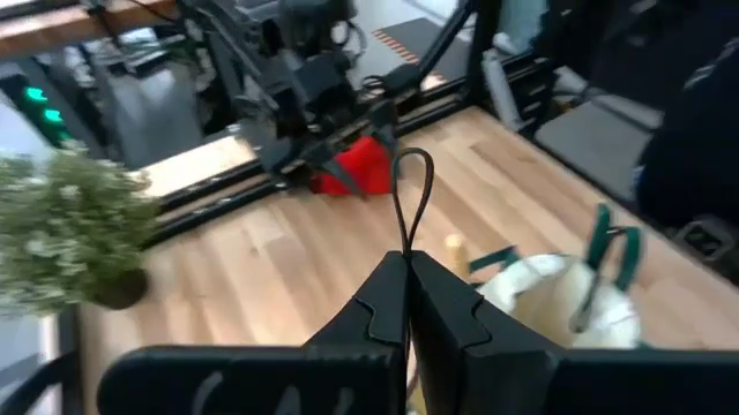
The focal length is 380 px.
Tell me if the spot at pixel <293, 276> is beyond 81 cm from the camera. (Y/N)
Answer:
N
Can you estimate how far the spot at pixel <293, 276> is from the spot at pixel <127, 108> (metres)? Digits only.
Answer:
2.282
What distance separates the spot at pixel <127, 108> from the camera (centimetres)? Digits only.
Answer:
221.0
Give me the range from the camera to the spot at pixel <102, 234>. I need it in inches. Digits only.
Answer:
14.5
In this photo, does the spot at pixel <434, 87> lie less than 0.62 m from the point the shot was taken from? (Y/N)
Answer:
N
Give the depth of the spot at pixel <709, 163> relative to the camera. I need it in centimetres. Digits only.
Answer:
51.5
